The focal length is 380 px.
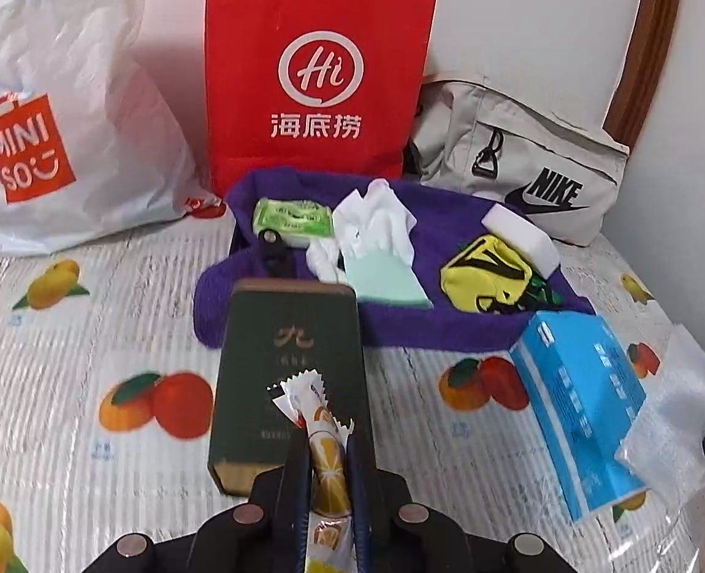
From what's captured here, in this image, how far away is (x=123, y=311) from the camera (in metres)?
0.270

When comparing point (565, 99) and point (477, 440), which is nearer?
point (477, 440)

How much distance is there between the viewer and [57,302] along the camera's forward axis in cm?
26.2

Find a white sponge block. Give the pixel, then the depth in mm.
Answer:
[521,232], 346 mm

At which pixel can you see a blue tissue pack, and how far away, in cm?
(585, 404), 21.4 cm

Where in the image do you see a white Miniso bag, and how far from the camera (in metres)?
(52, 122), 0.206 metres

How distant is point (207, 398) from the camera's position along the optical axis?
0.231 metres

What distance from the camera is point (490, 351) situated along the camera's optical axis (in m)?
0.307

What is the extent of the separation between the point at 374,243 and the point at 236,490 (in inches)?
9.41

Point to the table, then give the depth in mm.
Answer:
(46, 472), 161 mm

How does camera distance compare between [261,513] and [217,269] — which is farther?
[217,269]

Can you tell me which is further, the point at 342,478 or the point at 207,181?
the point at 207,181

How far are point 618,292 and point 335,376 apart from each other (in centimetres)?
46.3

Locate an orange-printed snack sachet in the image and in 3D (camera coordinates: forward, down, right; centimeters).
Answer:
(320, 453), at (10.7, 5.1, -1.0)

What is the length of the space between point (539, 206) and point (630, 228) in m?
0.371

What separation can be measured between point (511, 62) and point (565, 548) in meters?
0.628

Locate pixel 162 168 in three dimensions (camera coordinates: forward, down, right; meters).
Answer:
(0.324, -0.122, -0.182)

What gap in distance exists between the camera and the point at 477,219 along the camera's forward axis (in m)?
0.442

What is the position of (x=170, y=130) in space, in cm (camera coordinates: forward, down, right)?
(32.4, -16.3, -17.7)

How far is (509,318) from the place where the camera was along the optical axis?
28.8 centimetres

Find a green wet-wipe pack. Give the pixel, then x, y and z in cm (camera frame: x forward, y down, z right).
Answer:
(294,218), at (34.6, -6.4, -5.3)

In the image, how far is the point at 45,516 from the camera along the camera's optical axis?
14.1 cm

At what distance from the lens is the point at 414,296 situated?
31.7 centimetres
